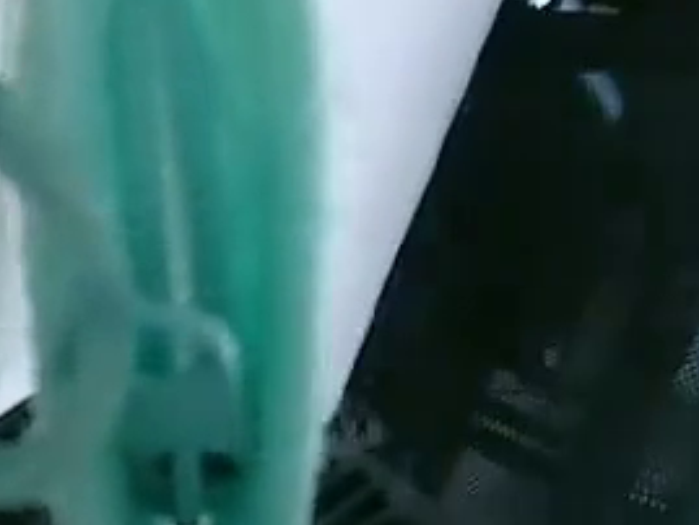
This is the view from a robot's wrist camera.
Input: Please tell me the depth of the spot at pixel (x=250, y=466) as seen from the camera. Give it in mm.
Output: 98
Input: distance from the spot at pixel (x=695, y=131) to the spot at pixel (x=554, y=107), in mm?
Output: 92
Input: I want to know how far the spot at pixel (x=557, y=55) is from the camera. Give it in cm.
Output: 73.7
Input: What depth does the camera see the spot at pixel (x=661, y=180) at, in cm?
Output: 65.6
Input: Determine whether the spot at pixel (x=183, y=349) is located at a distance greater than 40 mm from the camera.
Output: yep
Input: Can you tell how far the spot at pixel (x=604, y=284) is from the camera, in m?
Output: 0.654
